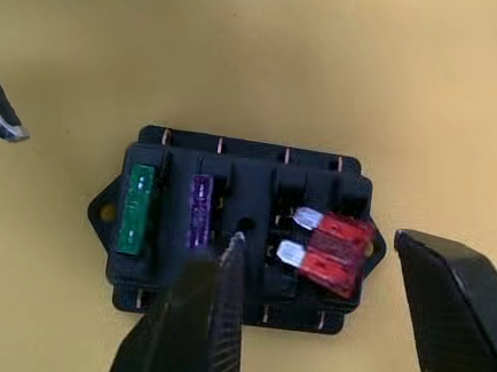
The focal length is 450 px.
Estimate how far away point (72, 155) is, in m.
0.127
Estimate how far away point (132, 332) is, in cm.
6.7
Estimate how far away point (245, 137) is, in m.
0.137
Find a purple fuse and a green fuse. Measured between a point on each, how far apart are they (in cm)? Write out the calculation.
Purple fuse: at (202, 189), depth ~ 11.4 cm
Green fuse: at (135, 214), depth ~ 11.2 cm
Gap in the image plane ~ 1.7 cm
Depth gap = 11.4 - 11.2 = 0.2 cm
Total distance = sqrt(gap in the image plane**2 + depth gap**2) = sqrt(1.7**2 + 0.2**2) = 1.7 cm
